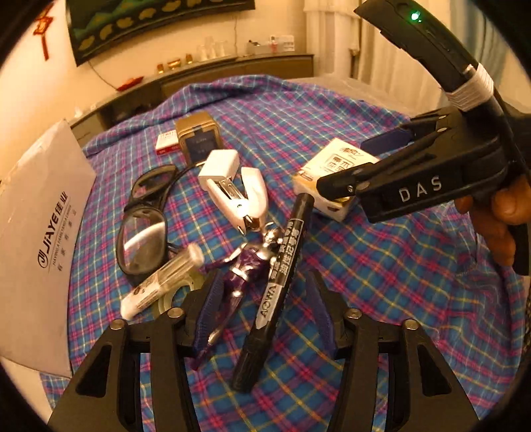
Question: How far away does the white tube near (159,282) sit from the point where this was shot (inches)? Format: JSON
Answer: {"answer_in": 4.9}

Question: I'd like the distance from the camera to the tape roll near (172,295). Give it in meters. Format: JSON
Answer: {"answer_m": 0.128}

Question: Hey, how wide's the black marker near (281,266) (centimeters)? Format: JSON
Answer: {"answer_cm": 1.3}

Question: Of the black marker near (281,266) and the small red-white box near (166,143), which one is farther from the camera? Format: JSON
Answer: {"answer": "small red-white box"}

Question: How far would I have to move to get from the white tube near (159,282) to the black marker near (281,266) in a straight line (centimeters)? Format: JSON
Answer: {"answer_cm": 8.4}

